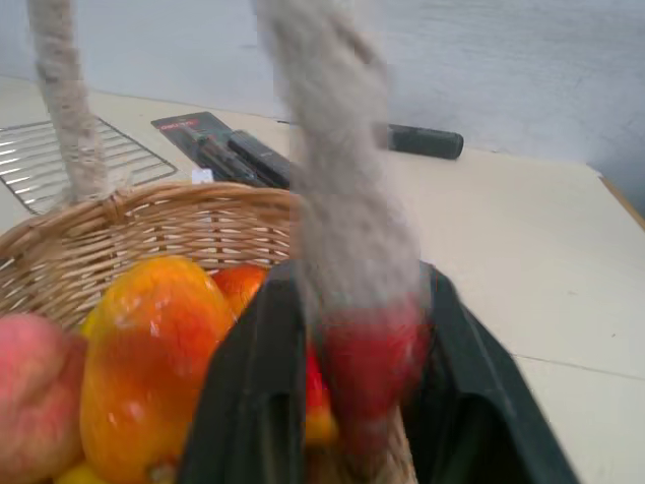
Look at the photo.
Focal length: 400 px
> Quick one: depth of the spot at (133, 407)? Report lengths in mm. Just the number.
129
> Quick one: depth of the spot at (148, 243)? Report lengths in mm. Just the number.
231
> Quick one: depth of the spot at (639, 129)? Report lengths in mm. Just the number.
581
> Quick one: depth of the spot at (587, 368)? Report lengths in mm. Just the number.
284
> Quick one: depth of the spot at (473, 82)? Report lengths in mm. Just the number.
572
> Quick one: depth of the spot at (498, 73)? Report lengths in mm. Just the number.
562
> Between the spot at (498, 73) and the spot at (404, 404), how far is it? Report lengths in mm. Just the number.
608
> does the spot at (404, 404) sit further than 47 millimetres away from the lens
yes
